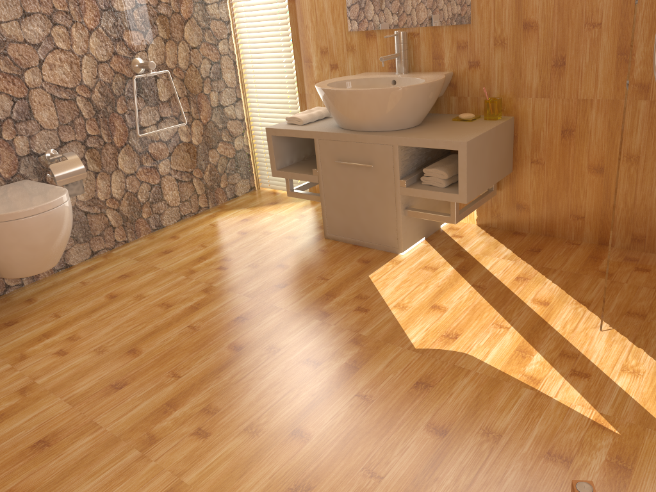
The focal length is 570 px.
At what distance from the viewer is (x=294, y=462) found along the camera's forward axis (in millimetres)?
1550

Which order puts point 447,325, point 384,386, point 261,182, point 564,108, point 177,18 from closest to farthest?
point 384,386
point 447,325
point 564,108
point 177,18
point 261,182

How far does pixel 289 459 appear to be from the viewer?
5.13ft

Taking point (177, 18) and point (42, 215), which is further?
point (177, 18)

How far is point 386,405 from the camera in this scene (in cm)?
173

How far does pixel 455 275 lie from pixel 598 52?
1086 millimetres

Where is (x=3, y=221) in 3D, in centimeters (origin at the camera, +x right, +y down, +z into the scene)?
(-126, -10, 221)

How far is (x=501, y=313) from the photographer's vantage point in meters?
2.15

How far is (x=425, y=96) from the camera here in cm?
252

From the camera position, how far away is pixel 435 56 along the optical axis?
2.77 meters

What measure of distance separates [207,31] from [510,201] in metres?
2.00

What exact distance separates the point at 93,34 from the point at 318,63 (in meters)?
1.18

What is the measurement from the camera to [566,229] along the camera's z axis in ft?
8.80

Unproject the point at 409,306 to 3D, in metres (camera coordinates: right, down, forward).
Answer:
(0.32, 0.24, 2.26)

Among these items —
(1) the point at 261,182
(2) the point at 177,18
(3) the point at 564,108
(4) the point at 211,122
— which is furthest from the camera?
(1) the point at 261,182

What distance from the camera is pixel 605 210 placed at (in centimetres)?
254

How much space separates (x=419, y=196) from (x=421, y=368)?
903 mm

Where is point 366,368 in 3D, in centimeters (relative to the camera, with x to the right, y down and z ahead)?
(13, 41, 191)

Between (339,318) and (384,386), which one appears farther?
(339,318)

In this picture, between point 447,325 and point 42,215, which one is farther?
point 42,215

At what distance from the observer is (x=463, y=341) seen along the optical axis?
2.00 m

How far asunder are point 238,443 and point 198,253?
1502 millimetres

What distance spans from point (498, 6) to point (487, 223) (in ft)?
3.41
